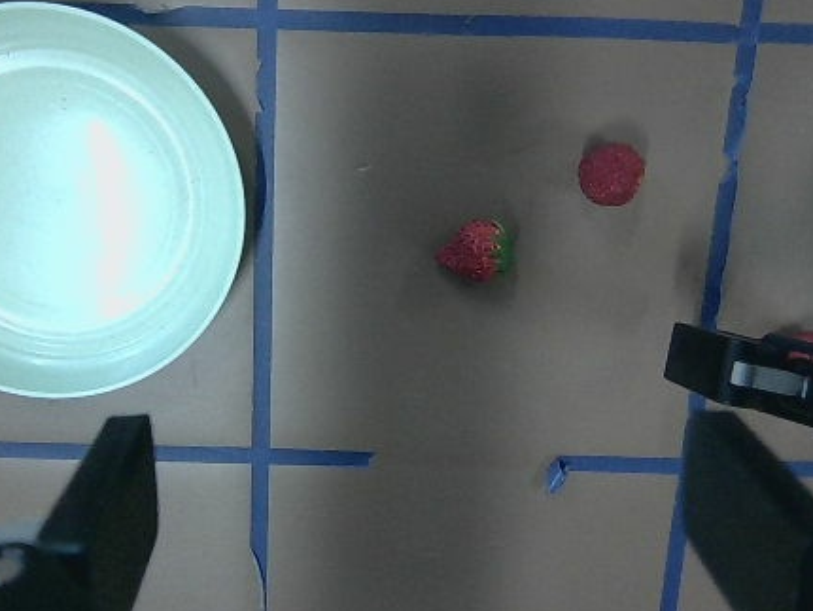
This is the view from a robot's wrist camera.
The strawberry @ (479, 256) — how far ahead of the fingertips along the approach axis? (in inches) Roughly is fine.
About 11 inches along the axis.
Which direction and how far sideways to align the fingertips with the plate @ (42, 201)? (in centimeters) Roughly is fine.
17 centimeters left, more or less.
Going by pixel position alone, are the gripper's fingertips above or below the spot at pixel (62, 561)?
The gripper's fingertips appear above the spot at pixel (62, 561) in the shot.
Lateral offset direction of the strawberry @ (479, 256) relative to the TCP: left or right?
Right, judging by the image.
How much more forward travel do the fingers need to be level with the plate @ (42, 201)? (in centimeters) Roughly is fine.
29 centimeters along the approach axis.
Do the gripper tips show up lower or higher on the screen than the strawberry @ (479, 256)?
The gripper tips are lower in the picture.
